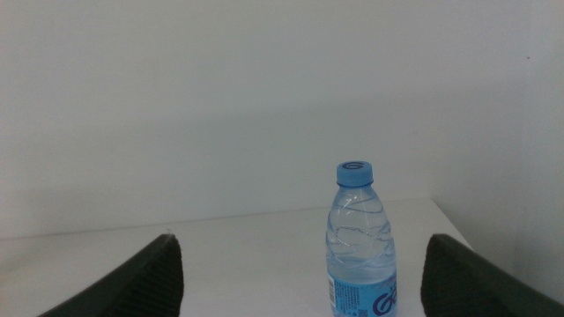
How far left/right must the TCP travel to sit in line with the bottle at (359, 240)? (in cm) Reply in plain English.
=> 6.3 centimetres to the right to line up with the bottle at (359, 240).
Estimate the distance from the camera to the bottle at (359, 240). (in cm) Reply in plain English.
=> Around 35.2 centimetres.
